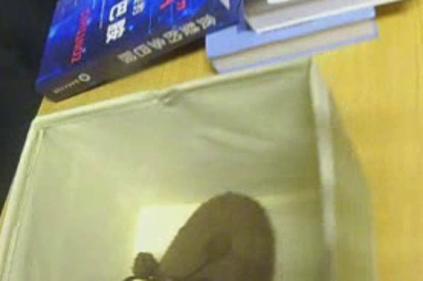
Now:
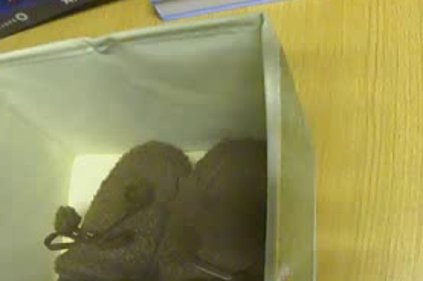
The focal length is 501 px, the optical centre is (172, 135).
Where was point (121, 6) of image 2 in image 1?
[180, 63]
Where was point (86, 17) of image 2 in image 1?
[147, 75]
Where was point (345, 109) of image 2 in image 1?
[400, 149]
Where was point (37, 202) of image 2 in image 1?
[107, 248]
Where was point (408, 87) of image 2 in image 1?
out of view
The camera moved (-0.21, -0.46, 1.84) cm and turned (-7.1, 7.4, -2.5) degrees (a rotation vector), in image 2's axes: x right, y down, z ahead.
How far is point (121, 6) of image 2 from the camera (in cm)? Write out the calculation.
In image 1: (180, 63)
Lens distortion: too large to triangulate
Depth ≈ 49.3 cm
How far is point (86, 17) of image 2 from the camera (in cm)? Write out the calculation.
In image 1: (147, 75)
Lens distortion: too large to triangulate
Depth ≈ 50.7 cm
